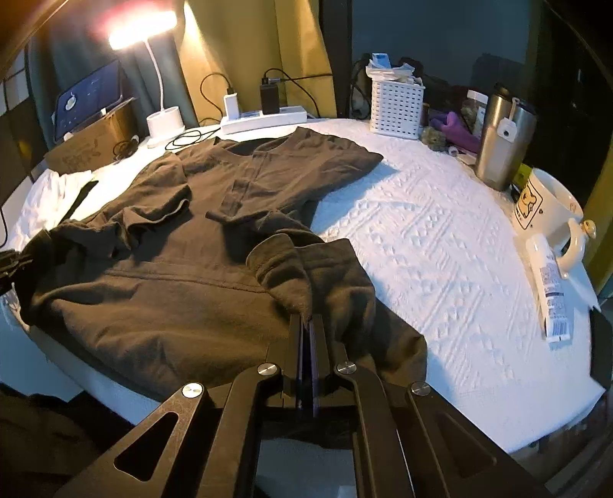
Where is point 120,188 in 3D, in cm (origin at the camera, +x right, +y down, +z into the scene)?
(-34.8, -14.0, 32.7)

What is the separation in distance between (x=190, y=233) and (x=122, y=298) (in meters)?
0.102

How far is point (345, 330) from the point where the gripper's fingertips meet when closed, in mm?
28

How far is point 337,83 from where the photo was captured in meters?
0.394

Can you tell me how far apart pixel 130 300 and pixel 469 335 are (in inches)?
11.81

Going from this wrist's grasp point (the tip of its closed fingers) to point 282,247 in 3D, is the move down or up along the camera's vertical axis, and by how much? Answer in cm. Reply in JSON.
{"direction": "up", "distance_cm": 4.8}

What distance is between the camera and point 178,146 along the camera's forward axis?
41.9cm

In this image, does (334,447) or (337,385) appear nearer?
(337,385)

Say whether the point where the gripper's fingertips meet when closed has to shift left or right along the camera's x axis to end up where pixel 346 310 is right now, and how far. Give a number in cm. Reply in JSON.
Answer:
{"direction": "right", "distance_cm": 2.4}

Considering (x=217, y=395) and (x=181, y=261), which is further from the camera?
(x=181, y=261)

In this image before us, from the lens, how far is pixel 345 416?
62 mm

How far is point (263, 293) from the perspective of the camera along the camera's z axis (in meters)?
0.172

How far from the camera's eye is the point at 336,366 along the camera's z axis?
75 mm

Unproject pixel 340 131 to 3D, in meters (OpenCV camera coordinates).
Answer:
(0.068, -0.256, 0.407)

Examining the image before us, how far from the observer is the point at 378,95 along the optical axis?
1.101 ft

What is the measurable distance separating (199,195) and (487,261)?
1.151 ft

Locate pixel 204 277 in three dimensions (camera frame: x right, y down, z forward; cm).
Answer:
(-8.8, 1.3, 19.1)

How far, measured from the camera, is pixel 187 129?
0.496 metres

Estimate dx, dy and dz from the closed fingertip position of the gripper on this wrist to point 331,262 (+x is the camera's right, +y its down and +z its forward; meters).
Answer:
(0.017, -0.036, 0.038)

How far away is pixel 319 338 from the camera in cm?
9.3

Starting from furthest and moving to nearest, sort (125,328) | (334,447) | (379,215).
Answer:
(379,215) → (125,328) → (334,447)

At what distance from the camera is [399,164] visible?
315mm

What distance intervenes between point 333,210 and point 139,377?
9.39 inches

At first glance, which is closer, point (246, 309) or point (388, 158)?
point (246, 309)

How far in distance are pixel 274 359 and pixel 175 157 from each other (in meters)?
0.395

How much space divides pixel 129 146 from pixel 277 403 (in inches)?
26.44

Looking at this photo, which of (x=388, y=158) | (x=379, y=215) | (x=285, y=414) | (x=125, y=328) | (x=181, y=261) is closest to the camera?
(x=285, y=414)
